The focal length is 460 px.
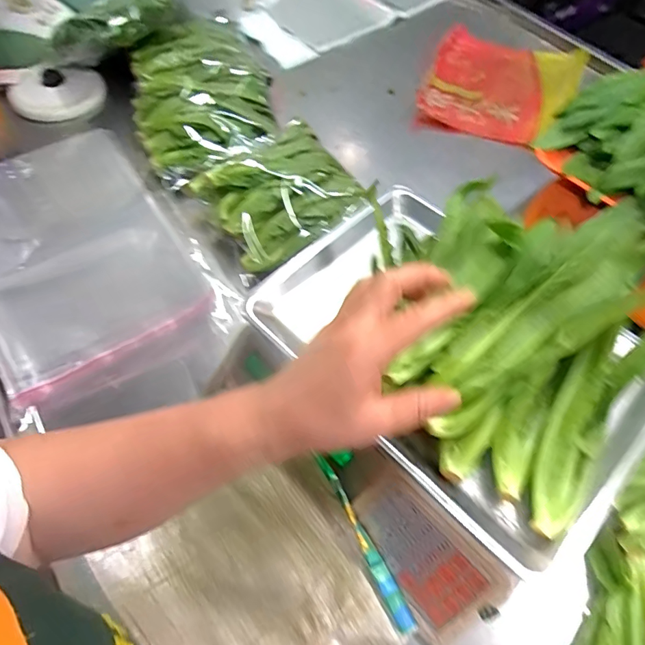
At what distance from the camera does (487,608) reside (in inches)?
14.17

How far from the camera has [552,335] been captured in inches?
13.97

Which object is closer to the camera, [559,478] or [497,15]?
[559,478]

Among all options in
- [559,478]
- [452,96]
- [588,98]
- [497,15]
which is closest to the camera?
[559,478]

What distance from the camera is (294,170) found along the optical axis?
593 millimetres

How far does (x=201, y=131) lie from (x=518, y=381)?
1.755 ft

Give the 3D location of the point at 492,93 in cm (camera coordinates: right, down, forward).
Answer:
(30.2, -40.7, 81.8)

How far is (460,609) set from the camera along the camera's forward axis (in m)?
0.37

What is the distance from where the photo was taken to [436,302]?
0.27 metres

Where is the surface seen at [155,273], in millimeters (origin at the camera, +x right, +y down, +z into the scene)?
(-219, -64, 601)

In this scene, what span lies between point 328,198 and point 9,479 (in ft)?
1.50

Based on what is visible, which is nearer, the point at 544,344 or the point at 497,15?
the point at 544,344

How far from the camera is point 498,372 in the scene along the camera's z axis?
1.146 ft

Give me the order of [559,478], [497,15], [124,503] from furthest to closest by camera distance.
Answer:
[497,15], [559,478], [124,503]

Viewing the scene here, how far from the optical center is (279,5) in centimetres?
94.3

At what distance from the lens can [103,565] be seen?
1.324 feet

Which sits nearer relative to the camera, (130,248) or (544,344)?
(544,344)

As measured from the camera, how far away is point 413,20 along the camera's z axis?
89.5cm

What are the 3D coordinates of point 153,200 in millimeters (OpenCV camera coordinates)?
(-231, -166, 630)

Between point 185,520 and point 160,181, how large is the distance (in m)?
0.45

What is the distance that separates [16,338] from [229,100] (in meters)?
0.44

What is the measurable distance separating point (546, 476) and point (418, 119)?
638mm

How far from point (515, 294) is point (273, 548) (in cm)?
31.3
